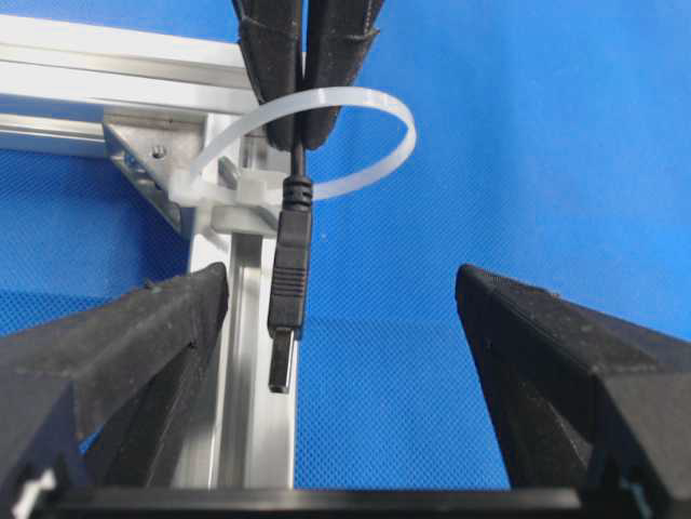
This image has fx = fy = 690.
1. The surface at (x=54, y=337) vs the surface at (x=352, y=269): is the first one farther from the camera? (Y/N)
N
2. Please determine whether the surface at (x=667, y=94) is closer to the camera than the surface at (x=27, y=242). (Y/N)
N
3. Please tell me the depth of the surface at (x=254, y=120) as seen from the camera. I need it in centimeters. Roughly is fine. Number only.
15
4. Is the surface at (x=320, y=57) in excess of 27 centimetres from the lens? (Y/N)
N
